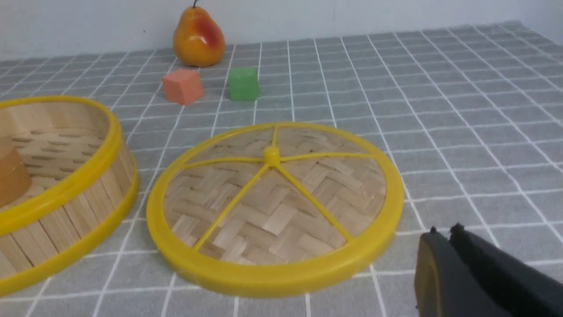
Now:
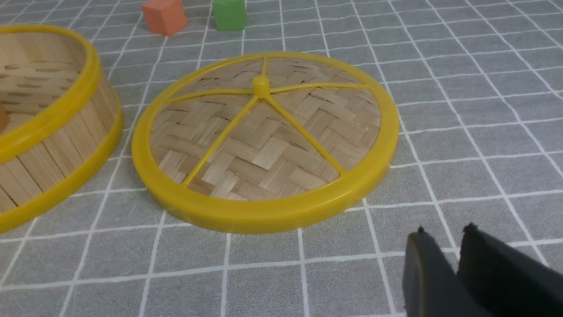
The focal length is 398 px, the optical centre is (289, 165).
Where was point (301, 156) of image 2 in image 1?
[310, 222]
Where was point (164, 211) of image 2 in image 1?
[174, 273]
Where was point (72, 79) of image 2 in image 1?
[93, 145]
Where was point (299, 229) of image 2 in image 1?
[307, 294]
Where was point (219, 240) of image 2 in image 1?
[227, 304]
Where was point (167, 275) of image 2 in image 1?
out of view
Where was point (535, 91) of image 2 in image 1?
[535, 162]
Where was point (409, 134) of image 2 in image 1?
[414, 201]
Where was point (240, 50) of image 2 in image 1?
[252, 119]
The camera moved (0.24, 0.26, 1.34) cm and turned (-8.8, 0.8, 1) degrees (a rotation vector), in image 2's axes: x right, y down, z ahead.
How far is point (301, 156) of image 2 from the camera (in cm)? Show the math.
Same point in image 1: (310, 222)
Lens distortion: small
Without the rotation = (310, 222) rotated by (8.8, -0.8, -1) degrees = (305, 160)
Shift in x = 305 - 301 = 4 px, too small to triangulate
Estimated depth ≈ 28.9 cm
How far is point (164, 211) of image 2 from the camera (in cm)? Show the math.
Same point in image 1: (174, 273)
Lens distortion: small
Without the rotation = (174, 273) rotated by (8.8, -0.8, -1) degrees = (173, 212)
Shift in x = 173 - 164 = 9 px, too small to triangulate
Estimated depth ≈ 29.5 cm
